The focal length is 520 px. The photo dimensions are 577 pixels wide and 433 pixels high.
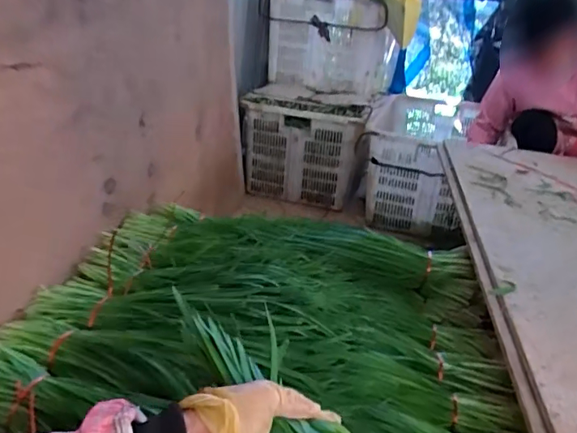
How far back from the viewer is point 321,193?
1854 millimetres

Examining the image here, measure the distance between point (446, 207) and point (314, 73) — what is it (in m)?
0.66

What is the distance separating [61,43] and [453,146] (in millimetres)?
1005

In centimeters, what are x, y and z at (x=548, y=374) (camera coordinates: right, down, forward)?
(29.5, 17.9, 59.3)

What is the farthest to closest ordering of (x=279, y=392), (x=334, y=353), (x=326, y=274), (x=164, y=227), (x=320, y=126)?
(x=320, y=126), (x=164, y=227), (x=326, y=274), (x=334, y=353), (x=279, y=392)

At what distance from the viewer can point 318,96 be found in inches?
74.44

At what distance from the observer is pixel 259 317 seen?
0.72 metres

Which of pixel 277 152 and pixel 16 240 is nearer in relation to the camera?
pixel 16 240

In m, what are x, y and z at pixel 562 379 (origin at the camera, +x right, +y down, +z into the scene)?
(0.308, 0.184, 0.589)

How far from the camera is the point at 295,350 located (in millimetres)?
678

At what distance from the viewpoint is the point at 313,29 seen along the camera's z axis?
1.77 metres

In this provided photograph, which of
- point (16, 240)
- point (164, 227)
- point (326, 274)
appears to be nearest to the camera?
point (16, 240)

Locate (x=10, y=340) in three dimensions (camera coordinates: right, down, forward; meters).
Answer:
(-0.365, 0.163, 0.687)

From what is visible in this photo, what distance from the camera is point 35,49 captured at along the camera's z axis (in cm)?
74.2

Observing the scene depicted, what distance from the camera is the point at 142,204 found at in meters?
1.09

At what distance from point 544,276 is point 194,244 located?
1.928 feet

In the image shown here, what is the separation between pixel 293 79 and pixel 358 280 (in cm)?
109.0

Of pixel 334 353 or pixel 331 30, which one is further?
pixel 331 30

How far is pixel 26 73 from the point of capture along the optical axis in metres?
0.73

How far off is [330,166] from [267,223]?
802 mm

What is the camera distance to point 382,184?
1.69 m

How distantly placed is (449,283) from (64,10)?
802 millimetres

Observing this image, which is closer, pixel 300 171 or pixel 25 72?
pixel 25 72
